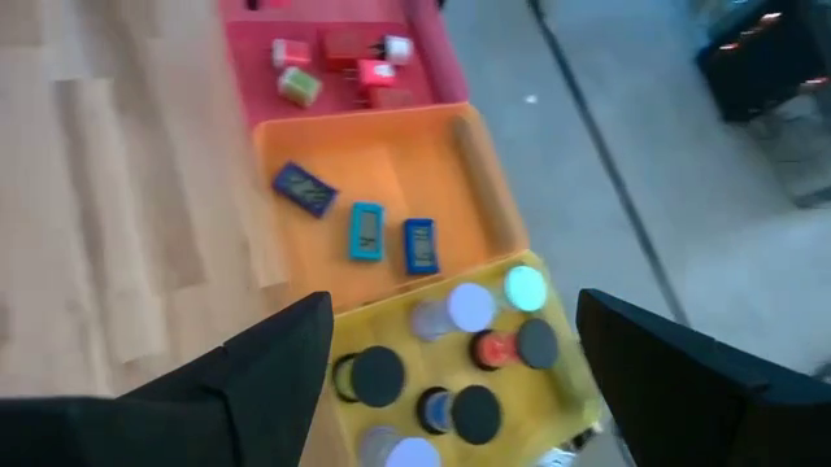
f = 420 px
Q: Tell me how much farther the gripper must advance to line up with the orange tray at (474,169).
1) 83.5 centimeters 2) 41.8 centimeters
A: 2
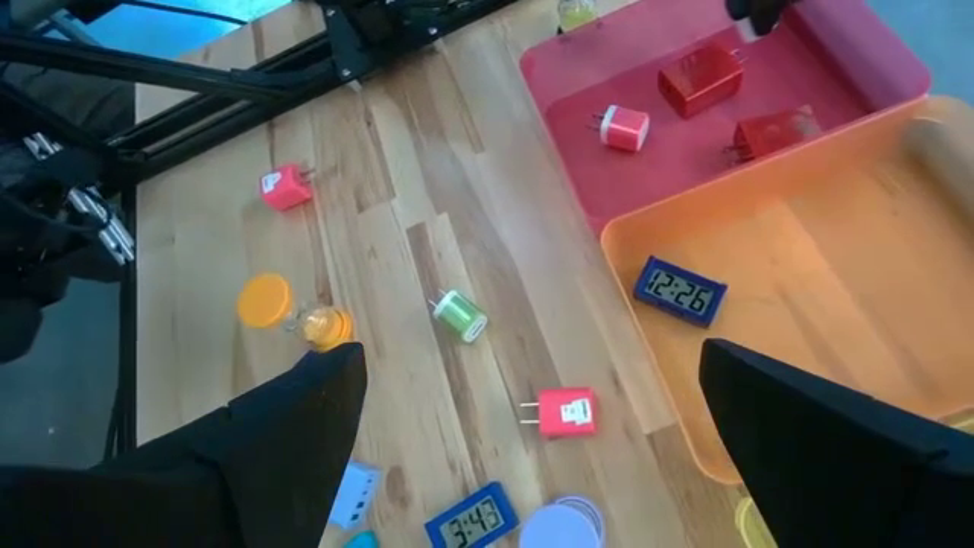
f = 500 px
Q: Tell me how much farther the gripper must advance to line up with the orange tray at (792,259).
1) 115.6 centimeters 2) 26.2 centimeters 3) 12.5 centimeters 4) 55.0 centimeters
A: 2
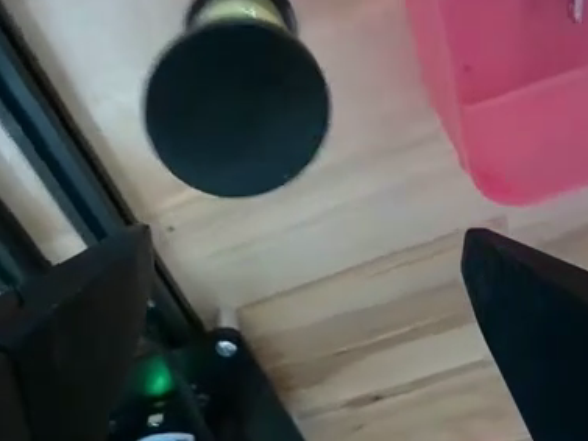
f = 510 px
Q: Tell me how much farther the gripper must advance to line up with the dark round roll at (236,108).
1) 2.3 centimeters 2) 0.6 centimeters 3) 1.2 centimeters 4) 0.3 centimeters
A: 1
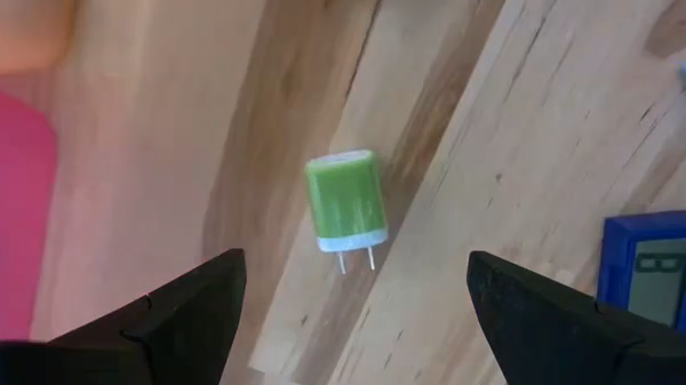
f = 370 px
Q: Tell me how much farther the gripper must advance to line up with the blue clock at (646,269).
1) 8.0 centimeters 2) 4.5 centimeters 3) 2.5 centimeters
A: 2
